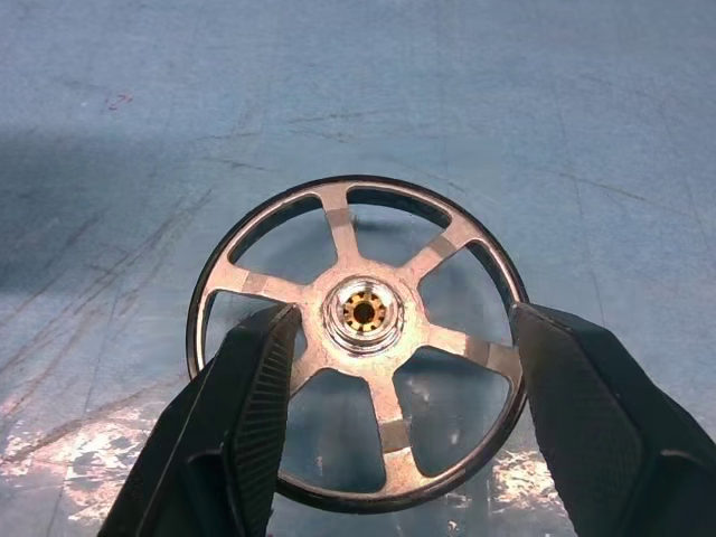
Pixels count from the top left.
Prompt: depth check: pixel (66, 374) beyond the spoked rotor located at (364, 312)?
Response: Yes.

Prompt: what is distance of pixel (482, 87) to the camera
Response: Around 18.1 cm.

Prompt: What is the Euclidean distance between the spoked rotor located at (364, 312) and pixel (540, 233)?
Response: approx 8.1 cm

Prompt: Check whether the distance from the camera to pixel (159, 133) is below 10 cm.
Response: No.

